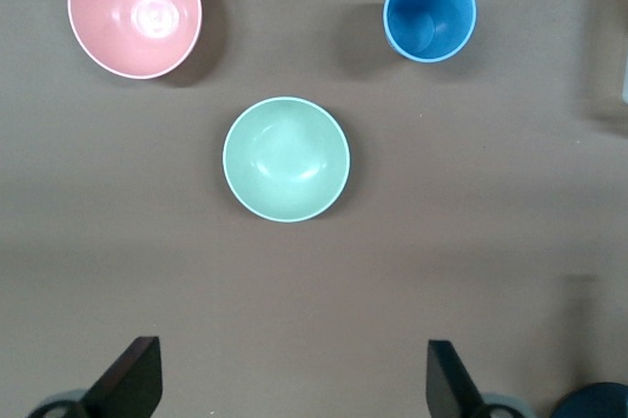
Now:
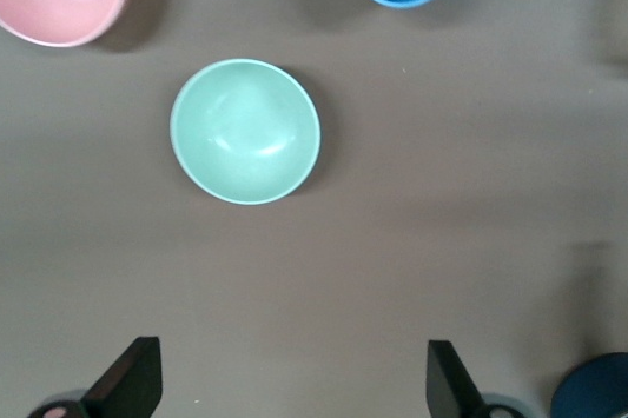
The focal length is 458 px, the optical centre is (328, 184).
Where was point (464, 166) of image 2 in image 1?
[470, 200]
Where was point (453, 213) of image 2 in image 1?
[458, 242]
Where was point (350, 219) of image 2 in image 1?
[368, 243]
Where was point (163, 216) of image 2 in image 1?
[201, 231]
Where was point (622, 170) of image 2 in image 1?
[607, 211]
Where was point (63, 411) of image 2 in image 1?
on the gripper
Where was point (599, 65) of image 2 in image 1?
[585, 120]
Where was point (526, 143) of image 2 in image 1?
[523, 182]
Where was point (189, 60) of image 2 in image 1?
[239, 97]
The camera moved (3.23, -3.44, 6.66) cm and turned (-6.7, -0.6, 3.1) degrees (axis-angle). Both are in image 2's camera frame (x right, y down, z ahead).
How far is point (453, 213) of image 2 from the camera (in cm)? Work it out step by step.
In image 1: (458, 242)
Lens distortion: small
With the camera's turn undone = (458, 242) rotated by (6.7, 0.6, -3.1) degrees = (464, 181)
Disparity in y = 181 - 213 = -32 px
Pixels from centre = 181 - 184 = -3 px
Depth = (focal length × move down - pixels from centre × move ahead) / disparity = (458 × (-3.44) - (-3) × 6.66) / (-32) = (-1575.52 - (-19.98)) / (-32) = -1555.54 / (-32) = 48.6 cm
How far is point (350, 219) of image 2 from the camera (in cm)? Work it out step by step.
In image 1: (368, 243)
Lens distortion: small
With the camera's turn undone = (368, 243) rotated by (6.7, 0.6, -3.1) degrees = (374, 187)
Disparity in y = 187 - 219 = -32 px
Pixels from centre = 187 - 184 = 3 px
Depth = (focal length × move down - pixels from centre × move ahead) / disparity = (458 × (-3.44) - 3 × 6.66) / (-32) = (-1575.52 - 19.98) / (-32) = -1595.5 / (-32) = 49.9 cm
